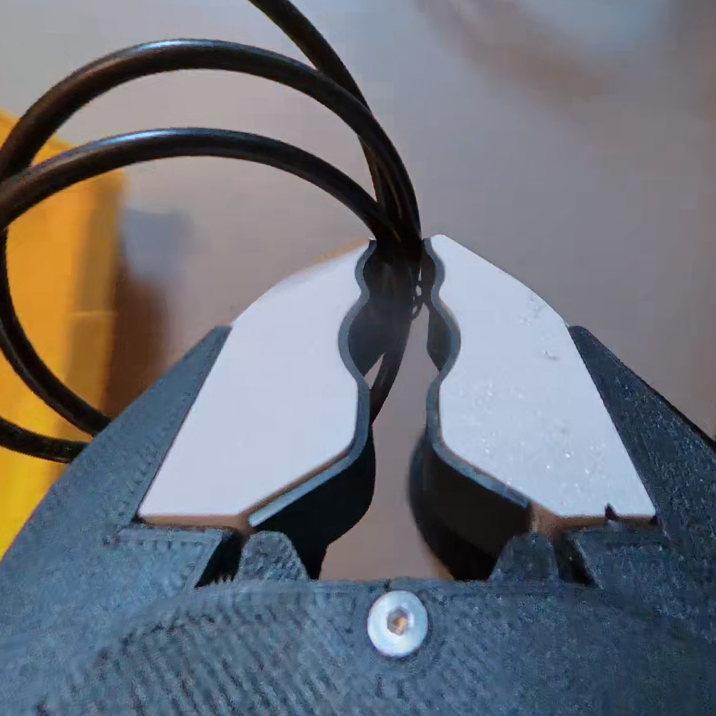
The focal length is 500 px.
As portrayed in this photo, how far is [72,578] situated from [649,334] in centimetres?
25.5

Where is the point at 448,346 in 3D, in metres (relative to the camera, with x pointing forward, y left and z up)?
(0.096, -0.018, 0.003)

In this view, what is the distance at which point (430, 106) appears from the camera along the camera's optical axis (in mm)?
236

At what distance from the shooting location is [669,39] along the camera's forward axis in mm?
223

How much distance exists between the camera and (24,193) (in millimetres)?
92

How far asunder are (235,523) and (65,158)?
2.82 inches

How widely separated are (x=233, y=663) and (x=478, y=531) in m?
0.036

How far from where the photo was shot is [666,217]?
0.235m

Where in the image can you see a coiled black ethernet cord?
(165, 145)

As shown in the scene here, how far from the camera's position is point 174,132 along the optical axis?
0.309 ft

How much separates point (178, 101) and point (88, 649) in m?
0.253

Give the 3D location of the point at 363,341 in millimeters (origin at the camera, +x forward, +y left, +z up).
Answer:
(104, -2, 4)

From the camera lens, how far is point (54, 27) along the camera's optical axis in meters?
0.244

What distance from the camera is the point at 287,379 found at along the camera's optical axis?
86 mm

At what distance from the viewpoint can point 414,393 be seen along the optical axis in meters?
0.255
